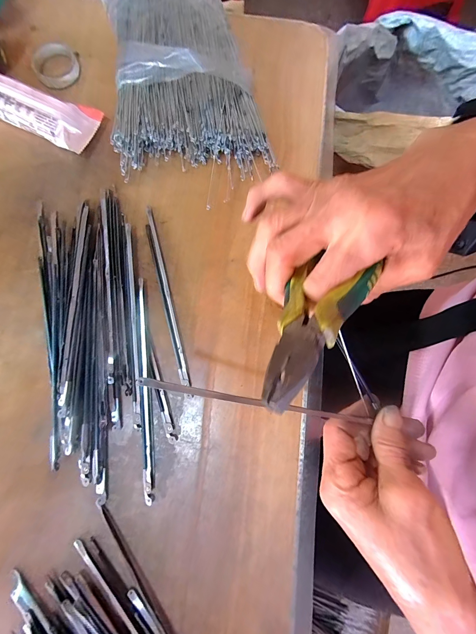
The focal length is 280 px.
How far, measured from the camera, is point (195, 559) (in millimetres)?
223

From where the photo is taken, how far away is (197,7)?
0.297 metres

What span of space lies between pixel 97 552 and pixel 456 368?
1.138 feet

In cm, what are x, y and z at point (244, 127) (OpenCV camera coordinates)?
(0.6, -19.1, 28.2)

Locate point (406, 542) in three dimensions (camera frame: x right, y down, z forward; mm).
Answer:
(95, 127, 157)

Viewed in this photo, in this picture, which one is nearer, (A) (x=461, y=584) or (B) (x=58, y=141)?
(A) (x=461, y=584)

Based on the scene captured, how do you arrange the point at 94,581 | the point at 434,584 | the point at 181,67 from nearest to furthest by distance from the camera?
the point at 434,584, the point at 94,581, the point at 181,67

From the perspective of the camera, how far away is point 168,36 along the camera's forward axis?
0.953ft

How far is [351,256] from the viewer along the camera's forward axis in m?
0.152

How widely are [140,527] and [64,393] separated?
12.6cm

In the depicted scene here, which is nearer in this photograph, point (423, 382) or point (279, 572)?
point (279, 572)

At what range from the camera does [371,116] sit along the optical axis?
0.367 m

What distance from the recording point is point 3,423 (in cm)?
23.9

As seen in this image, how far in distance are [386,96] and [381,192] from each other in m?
0.679

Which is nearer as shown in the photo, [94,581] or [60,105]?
[94,581]

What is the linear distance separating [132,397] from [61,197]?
8.27 inches

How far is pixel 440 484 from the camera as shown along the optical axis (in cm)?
25.7

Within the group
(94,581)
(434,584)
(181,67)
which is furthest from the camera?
(181,67)

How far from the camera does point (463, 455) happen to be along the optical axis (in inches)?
9.28

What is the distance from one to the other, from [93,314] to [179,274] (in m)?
0.084

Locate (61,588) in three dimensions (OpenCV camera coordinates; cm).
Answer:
(-13.6, 21.0, 21.6)

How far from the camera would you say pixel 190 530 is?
229 millimetres

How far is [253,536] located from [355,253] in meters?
0.235
